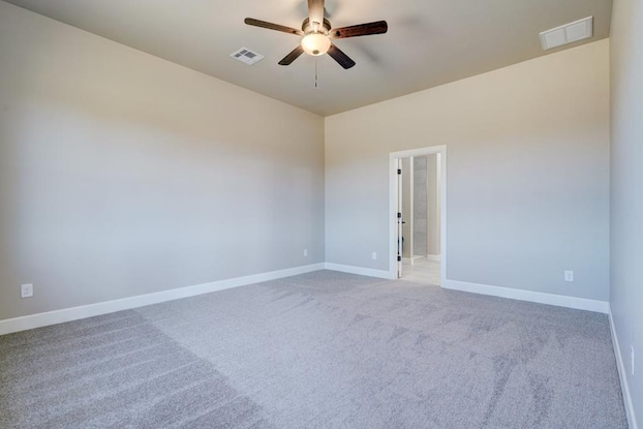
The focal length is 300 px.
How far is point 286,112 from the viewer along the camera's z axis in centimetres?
531

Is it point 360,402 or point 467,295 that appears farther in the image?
point 467,295

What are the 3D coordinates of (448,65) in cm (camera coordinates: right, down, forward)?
(163, -192, 384)

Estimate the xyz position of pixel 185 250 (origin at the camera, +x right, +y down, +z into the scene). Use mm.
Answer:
(-1813, 484, 3987)

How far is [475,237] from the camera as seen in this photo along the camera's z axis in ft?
13.7

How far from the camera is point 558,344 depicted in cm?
249

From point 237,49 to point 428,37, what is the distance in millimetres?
2150

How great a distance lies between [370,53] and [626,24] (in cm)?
224

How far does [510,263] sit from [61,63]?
18.4ft

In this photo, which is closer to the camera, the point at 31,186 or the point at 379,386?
the point at 379,386

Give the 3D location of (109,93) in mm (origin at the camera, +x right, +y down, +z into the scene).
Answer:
(-2362, -1345, 3342)

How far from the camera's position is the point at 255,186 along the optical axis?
4812 millimetres

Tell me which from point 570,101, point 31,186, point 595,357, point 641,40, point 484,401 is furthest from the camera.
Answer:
point 570,101

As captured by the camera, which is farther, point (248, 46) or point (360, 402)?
point (248, 46)

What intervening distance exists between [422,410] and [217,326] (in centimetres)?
206

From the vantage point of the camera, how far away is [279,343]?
2557 millimetres

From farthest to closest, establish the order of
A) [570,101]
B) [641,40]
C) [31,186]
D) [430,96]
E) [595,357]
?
1. [430,96]
2. [570,101]
3. [31,186]
4. [595,357]
5. [641,40]

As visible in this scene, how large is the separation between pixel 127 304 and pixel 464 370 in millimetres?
3533

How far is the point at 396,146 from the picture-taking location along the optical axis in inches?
198

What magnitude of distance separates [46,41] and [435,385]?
4.57 m

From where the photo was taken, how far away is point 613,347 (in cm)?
240

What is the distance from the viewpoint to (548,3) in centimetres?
267

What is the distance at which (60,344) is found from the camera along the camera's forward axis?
2.55 m
